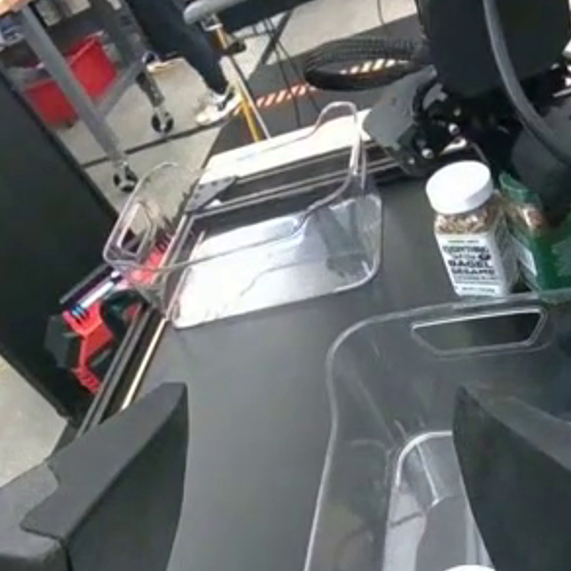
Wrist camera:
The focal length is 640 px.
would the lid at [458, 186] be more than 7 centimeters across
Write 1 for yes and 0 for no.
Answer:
0
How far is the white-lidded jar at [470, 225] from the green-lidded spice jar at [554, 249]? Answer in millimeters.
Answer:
58 millimeters
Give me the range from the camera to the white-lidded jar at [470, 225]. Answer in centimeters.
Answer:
44.3 centimeters
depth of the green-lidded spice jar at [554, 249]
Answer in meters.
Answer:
0.430 meters
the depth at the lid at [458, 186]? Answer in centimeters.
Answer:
44.3 centimeters
